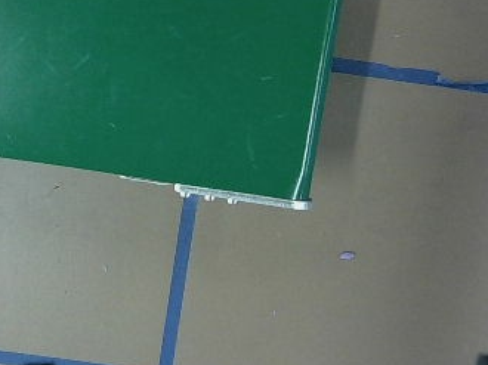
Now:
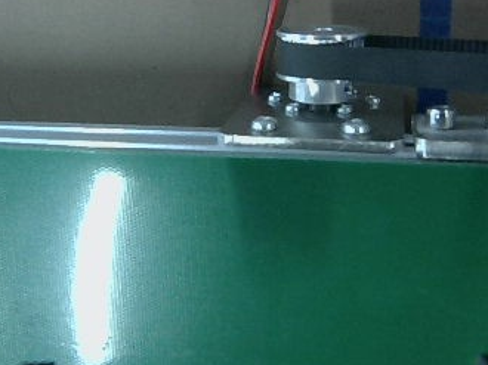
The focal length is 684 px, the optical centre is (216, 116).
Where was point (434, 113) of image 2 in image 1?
out of view
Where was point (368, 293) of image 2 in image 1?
out of view
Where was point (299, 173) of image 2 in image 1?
out of view
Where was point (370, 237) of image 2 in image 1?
out of view
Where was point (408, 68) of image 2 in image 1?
out of view
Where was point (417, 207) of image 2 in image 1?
out of view
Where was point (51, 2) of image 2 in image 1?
out of view
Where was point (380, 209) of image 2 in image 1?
out of view
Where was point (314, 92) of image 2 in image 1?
out of view
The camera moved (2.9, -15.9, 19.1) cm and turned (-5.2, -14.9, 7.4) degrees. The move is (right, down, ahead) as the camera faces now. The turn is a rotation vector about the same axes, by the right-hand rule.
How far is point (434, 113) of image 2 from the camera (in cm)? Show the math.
Match in image 1: out of view, so can't triangulate
Depth ≈ 17.7 cm
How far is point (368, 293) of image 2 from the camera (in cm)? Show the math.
Match in image 1: out of view, so can't triangulate
Depth ≈ 18.3 cm
